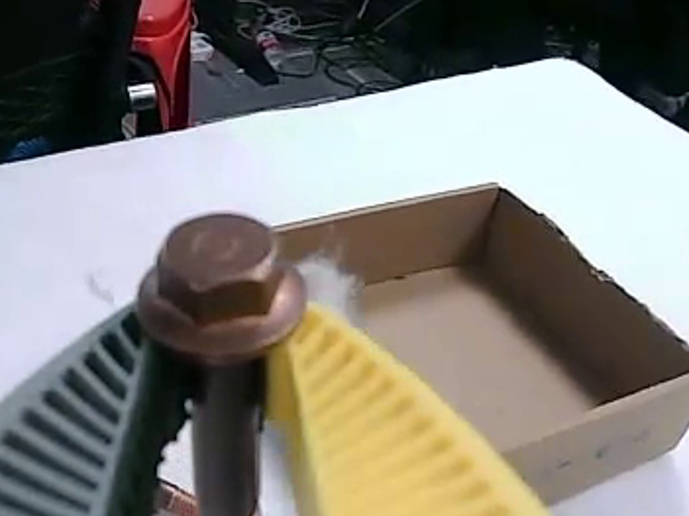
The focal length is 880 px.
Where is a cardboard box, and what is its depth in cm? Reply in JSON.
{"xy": [605, 416], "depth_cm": 33.6}
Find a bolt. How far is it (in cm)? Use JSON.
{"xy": [220, 289], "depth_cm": 10.8}
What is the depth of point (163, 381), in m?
0.110
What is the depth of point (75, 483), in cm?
9.0
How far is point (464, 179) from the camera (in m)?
0.568
